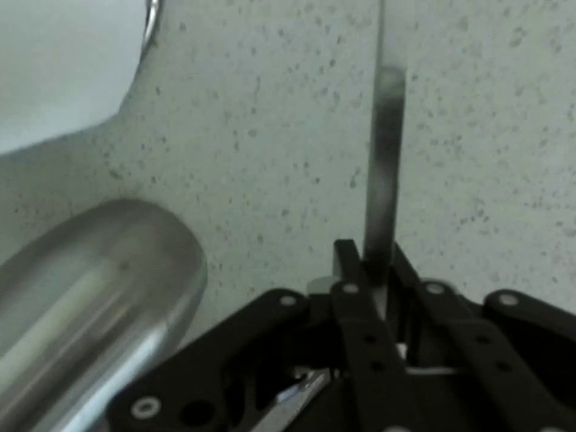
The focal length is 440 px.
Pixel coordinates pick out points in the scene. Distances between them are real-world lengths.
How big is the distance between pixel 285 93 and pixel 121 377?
0.136 meters

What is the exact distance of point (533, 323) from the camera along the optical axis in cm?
11.0

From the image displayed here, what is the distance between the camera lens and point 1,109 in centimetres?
13.1

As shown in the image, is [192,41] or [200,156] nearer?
[192,41]

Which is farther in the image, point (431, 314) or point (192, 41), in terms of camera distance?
point (192, 41)

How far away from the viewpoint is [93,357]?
16.5cm

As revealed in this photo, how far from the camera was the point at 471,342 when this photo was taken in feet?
0.314

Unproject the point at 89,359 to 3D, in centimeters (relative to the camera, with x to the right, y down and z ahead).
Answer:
(-7.4, 5.4, 16.4)

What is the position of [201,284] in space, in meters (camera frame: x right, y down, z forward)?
(-0.047, 0.037, 0.239)

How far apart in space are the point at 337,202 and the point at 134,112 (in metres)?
0.106

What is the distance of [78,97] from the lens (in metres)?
0.162

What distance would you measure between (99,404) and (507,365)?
0.474 feet

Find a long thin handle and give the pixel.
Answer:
[386,161]

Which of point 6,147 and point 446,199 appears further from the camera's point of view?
point 446,199

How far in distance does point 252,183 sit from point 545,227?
0.133 metres

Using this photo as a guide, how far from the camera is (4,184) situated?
0.816ft

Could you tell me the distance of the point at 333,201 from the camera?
20.9cm

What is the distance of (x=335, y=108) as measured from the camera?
0.189 m
